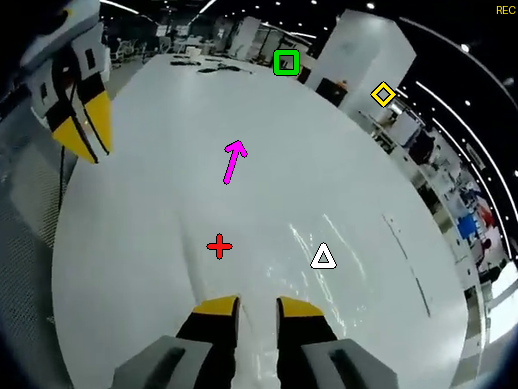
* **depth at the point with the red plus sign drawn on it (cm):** 18.1
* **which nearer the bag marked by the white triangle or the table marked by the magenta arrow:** bag
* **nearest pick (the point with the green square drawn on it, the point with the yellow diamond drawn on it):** point with the yellow diamond drawn on it
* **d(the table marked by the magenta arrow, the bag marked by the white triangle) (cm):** 23.5
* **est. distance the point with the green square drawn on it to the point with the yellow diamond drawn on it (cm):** 391.9
